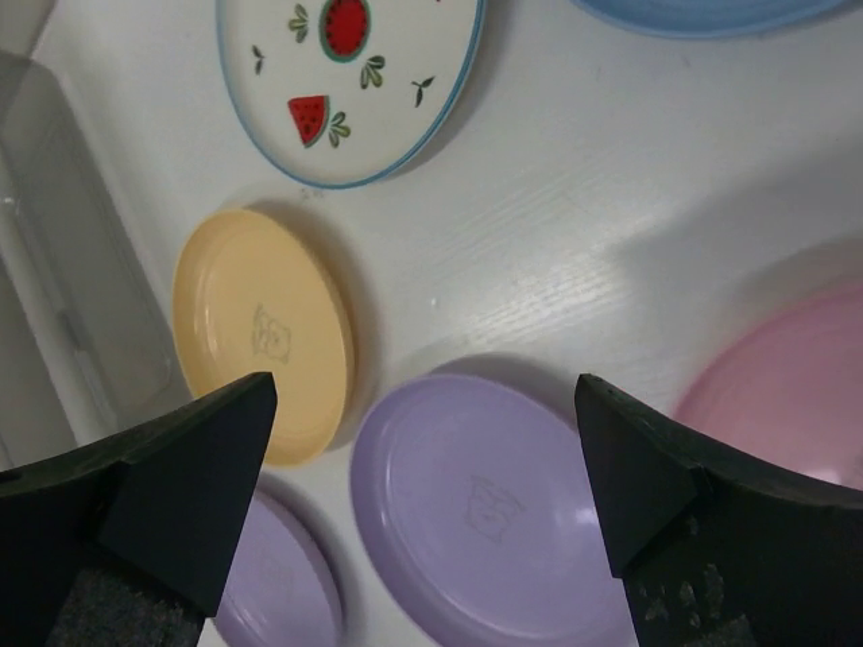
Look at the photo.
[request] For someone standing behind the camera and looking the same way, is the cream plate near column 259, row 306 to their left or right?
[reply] Left.
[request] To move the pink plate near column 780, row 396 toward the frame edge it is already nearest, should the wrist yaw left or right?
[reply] Left.
